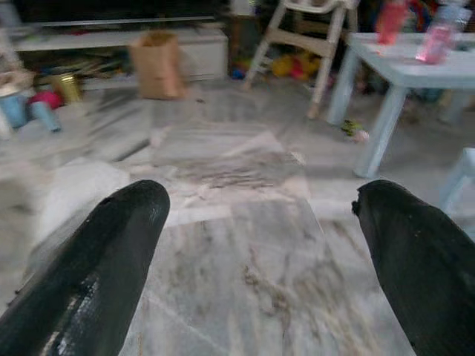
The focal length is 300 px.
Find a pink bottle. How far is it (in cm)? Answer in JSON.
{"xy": [436, 40], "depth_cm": 106.8}
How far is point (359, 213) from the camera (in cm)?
10.4
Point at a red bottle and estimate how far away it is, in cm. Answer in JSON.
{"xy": [391, 20], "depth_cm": 124.1}
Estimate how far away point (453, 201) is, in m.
1.097
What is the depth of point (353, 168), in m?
1.354
